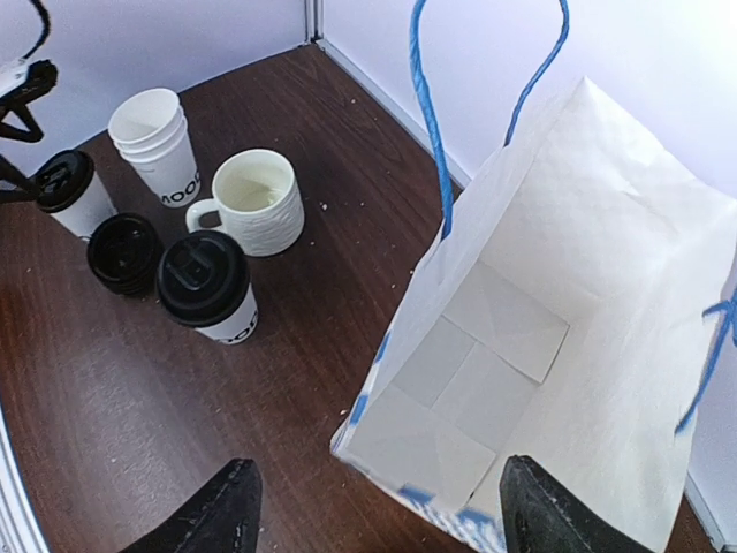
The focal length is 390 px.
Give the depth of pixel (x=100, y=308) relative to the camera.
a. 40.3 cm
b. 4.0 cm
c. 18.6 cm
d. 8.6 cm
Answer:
a
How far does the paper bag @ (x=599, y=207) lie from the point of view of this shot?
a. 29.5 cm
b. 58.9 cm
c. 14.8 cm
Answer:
a
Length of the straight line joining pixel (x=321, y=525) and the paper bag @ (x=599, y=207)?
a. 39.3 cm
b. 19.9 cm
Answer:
a
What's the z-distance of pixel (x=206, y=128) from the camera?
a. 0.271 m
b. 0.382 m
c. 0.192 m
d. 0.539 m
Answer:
d
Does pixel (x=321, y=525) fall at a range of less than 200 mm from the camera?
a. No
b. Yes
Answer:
a
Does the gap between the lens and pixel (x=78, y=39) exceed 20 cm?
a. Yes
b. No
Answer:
a
